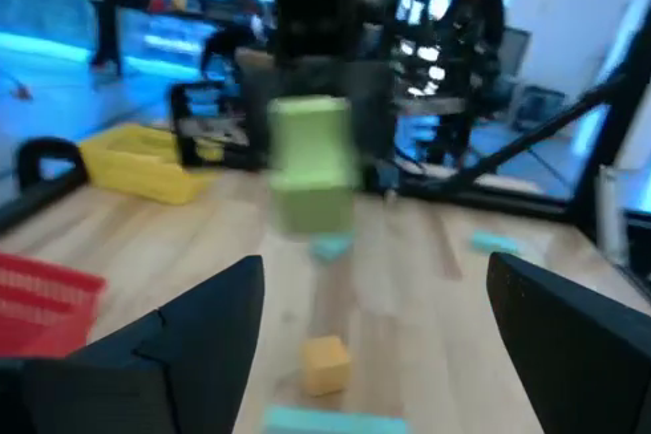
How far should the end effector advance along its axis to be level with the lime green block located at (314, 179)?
The lime green block located at (314, 179) is 85mm ahead.
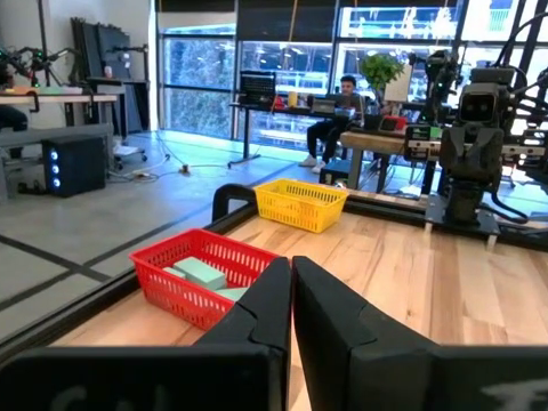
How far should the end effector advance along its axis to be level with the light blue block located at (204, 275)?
The light blue block located at (204, 275) is 278mm ahead.
